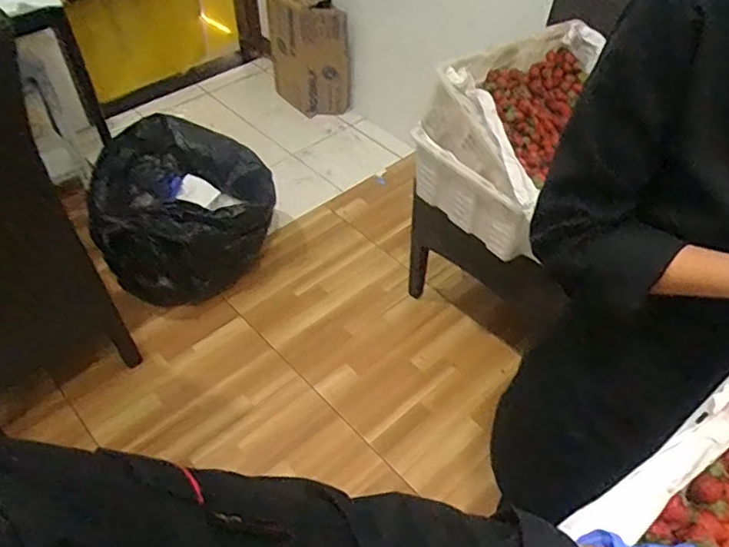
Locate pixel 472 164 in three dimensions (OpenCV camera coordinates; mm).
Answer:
(223, -224, 1248)

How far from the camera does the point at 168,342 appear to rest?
5.495 feet

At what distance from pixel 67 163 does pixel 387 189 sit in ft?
3.353

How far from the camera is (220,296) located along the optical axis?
65.94 inches

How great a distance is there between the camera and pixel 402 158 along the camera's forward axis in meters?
2.133

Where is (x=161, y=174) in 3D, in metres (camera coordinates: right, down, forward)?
(-0.563, -0.274, 1.682)

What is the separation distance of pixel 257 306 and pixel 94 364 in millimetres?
436

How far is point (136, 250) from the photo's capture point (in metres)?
1.584

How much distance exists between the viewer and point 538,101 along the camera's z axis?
4.472ft

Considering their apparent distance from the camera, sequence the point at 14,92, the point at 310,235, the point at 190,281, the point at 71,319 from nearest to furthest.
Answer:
the point at 14,92, the point at 71,319, the point at 190,281, the point at 310,235

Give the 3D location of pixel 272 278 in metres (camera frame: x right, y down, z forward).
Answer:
(-0.275, 0.015, 1.805)

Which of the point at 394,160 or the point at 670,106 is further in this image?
the point at 394,160

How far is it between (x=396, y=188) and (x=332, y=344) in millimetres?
654

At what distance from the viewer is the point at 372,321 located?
170.8 cm

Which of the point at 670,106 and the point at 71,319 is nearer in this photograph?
the point at 670,106

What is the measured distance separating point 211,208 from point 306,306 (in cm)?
38.0

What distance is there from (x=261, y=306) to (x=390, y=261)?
41.7 cm

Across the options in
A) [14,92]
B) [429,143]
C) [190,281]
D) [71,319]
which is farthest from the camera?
[190,281]

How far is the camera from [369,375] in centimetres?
161.0

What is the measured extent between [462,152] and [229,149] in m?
0.748

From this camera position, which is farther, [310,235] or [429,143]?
[310,235]

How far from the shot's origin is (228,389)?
60.77 inches

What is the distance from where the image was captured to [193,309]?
1672 millimetres
